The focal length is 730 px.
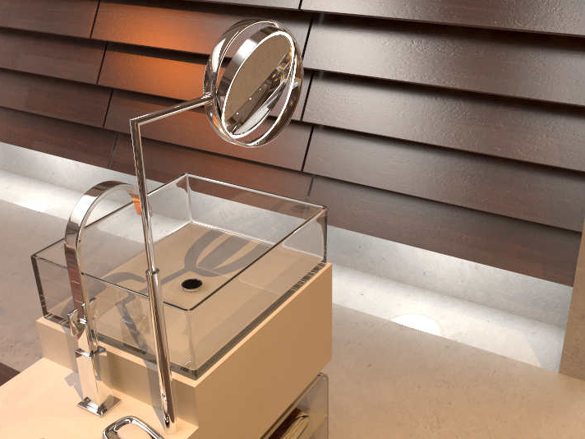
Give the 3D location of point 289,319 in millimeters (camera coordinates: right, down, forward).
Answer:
(-5, 180, 1314)

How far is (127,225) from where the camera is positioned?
4.57 ft

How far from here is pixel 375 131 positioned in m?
2.38

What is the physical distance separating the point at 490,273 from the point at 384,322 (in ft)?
1.45

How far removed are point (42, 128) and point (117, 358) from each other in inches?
96.8

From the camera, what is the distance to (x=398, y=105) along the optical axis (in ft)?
7.74

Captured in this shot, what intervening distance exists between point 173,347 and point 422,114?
145 cm

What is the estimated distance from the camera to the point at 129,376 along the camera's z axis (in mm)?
1175

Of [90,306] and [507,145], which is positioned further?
[507,145]

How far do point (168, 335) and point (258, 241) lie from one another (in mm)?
417

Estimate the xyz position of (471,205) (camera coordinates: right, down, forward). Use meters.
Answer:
(0.57, -0.04, 2.31)

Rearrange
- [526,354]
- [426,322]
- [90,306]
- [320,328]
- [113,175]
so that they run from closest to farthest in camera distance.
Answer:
1. [90,306]
2. [320,328]
3. [526,354]
4. [426,322]
5. [113,175]

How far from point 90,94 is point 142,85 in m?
0.38

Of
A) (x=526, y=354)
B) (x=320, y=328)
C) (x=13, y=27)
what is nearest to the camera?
(x=320, y=328)

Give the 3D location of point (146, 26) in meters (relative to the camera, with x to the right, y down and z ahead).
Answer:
(-0.56, -0.74, 2.77)

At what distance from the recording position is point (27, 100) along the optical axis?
10.9 feet

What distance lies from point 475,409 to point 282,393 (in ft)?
2.93

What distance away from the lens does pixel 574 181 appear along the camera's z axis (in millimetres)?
2170

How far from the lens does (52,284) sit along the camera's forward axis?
3.96 feet

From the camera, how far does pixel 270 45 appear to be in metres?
1.01

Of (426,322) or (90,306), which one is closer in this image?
(90,306)

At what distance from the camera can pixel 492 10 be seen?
2.05 meters

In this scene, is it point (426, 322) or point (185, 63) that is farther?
point (185, 63)
